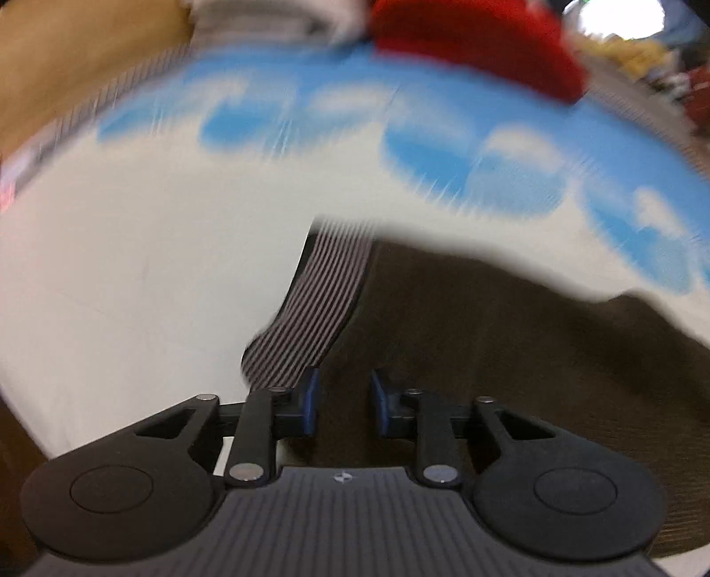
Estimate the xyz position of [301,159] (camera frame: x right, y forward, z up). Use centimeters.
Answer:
(-4.9, 32.0, 14.3)

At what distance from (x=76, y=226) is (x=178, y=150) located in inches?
6.18

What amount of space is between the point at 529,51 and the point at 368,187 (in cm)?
62.7

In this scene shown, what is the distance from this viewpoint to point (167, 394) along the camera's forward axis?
0.619ft

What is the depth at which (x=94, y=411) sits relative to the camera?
0.581 feet

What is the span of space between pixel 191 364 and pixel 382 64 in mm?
603

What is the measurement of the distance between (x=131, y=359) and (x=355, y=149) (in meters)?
0.29

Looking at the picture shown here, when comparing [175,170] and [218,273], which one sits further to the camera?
[175,170]

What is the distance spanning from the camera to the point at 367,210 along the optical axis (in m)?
0.28

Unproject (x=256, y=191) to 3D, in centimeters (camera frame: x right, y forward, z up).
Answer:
(-8.7, 28.9, 9.9)

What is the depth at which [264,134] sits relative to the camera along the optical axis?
0.35m

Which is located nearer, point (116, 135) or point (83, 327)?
point (83, 327)

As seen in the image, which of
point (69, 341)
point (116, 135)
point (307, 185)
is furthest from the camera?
point (116, 135)

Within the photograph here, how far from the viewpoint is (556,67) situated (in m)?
0.50

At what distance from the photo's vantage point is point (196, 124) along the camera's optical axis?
38.3cm

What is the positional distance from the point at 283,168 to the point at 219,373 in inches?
8.25

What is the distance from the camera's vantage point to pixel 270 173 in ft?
1.00

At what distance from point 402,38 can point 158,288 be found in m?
0.77

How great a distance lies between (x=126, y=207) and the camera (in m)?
0.28

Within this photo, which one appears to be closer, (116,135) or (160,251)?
(160,251)

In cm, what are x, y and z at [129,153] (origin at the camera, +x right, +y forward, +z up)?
(-30.8, 35.6, 20.2)

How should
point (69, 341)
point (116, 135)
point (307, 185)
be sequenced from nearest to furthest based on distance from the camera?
point (69, 341) < point (307, 185) < point (116, 135)

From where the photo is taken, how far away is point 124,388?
18.9 centimetres
